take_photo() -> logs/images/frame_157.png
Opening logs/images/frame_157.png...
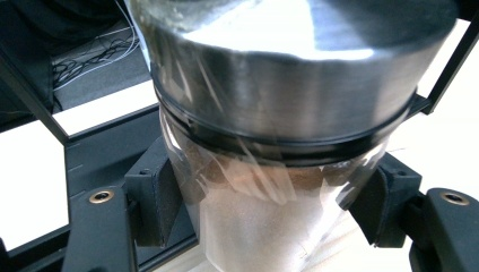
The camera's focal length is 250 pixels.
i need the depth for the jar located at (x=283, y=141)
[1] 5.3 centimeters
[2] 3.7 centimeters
[1]
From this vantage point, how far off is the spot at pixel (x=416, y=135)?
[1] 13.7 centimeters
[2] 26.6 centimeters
[2]
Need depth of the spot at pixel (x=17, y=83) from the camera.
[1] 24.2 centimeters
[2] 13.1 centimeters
[1]
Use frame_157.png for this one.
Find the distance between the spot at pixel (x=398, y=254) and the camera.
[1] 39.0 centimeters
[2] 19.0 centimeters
[2]
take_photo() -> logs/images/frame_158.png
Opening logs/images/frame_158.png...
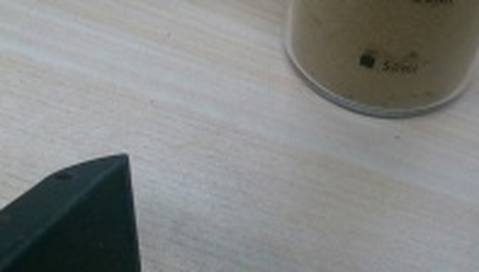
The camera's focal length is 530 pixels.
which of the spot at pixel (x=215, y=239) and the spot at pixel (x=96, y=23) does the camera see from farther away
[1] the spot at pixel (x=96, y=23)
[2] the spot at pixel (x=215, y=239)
[1]
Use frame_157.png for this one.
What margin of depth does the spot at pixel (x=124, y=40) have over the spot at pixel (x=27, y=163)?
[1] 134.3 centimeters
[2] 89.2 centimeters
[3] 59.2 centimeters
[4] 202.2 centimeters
[4]
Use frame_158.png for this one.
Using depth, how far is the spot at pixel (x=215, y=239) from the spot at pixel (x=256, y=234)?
0.9 centimeters
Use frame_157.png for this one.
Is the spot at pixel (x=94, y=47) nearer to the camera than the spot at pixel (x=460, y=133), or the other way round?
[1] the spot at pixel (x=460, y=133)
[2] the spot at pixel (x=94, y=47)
[1]
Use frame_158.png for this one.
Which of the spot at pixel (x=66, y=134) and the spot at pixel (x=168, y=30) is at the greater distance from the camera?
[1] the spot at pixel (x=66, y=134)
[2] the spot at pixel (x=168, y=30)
[2]
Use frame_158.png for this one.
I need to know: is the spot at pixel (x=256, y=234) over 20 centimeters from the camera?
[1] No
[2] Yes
[1]
